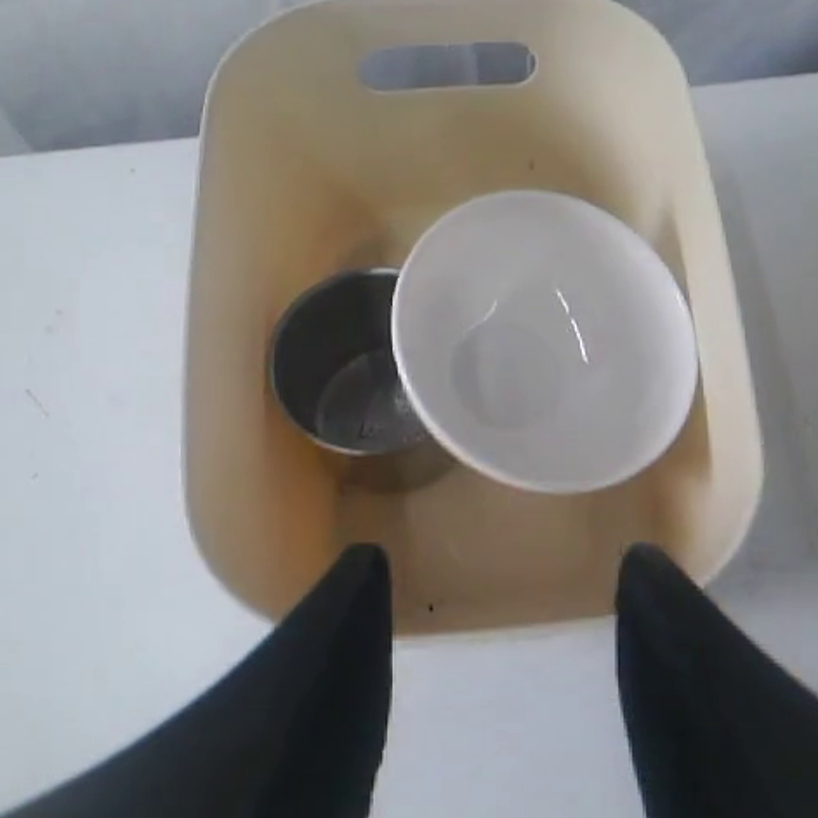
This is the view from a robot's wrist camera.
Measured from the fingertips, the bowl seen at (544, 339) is 210 millimetres away.
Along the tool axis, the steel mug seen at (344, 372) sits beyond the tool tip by 288 millimetres.
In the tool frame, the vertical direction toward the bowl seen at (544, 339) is down.
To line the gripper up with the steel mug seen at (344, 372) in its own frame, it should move 75 millimetres to the left and 71 millimetres down.
